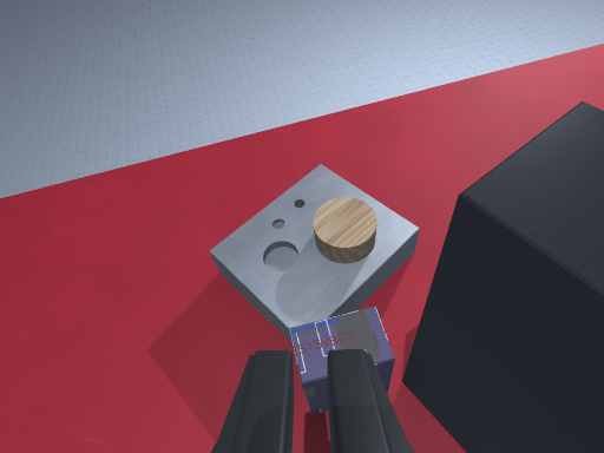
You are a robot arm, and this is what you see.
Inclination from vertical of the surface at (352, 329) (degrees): 90 deg
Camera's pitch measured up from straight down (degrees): 37 deg
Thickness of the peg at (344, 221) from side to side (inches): 1.7 inches
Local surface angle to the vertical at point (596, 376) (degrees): 0 deg
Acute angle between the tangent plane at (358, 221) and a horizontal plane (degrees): 0 deg
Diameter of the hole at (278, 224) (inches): 0.4 inches
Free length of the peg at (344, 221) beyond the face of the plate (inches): 0.8 inches
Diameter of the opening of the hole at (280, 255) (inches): 1.0 inches
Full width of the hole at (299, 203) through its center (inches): 0.3 inches
